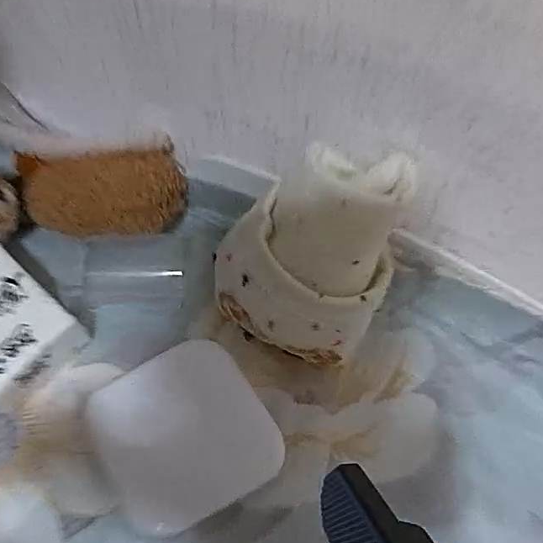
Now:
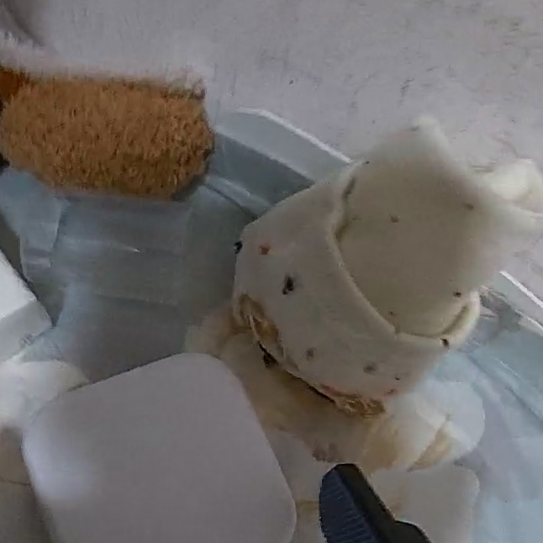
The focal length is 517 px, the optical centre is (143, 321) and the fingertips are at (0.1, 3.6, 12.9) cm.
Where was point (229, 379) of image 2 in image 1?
[223, 355]
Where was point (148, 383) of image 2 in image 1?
[164, 367]
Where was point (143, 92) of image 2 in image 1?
[125, 157]
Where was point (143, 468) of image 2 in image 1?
[169, 428]
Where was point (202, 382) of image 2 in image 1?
[203, 360]
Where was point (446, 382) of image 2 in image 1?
[399, 330]
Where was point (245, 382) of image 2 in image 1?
[235, 355]
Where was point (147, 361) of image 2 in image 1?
[161, 351]
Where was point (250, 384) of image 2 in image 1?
[240, 356]
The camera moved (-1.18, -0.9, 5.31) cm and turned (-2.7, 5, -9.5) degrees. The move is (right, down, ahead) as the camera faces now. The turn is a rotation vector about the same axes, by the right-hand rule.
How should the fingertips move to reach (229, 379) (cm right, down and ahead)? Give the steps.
Same point in image 1: (223, 355)
Lens distortion: small
Corrected for the turn = (223, 355) rotated by (2.7, -5, 9.5) degrees = (173, 339)
Disparity in x = 173 - 229 = -56 px
Pixels from centre = 173 - 143 = 30 px
Depth = (focal length * move right - pixels from centre * move ahead) / disparity = (517 * (-1.18) - 30 * 5.31) / (-56) = (-610.06 - 159.3) / (-56) = -769.36 / (-56) = 13.7 cm
Right of the camera = (x - centre x) * depth / focal length = (229 - 143) * 13.7 / 517 = 2.3 cm
Down from the camera = (y - centre y) * depth / focal length = (379 - 321) * 13.7 / 517 = 1.5 cm
Offset = (right, down, depth) - fingertips = (2.3, 1.5, 13.7) - (0.1, 3.6, 12.9) = (2.2, -2.1, 0.8) cm
Would the fingertips close on that exact spot? no
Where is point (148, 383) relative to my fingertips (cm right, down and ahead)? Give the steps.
Same point in image 1: (164, 367)
Lens distortion: small
Corrected for the turn = (164, 367) rotated by (2.7, -5, 9.5) degrees = (113, 342)
Disparity in y = 342 - 383 = -41 px
Pixels from centre = 342 - 321 = 21 px
Depth = (focal length * move down - pixels from centre * move ahead) / disparity = (517 * (-0.9) - 21 * 5.31) / (-41) = (-465.3 - 111.51) / (-41) = -576.81 / (-41) = 14.1 cm
Right of the camera = (x - centre x) * depth / focal length = (148 - 143) * 14.1 / 517 = 0.1 cm
Down from the camera = (y - centre y) * depth / focal length = (383 - 321) * 14.1 / 517 = 1.7 cm
Offset = (right, down, depth) - fingertips = (0.1, 1.7, 14.1) - (0.1, 3.6, 12.9) = (0.0, -1.9, 1.2) cm
Would the fingertips close on that exact spot? no
